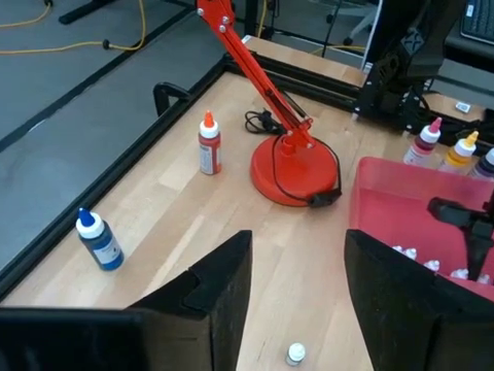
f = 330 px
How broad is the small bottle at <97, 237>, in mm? 32
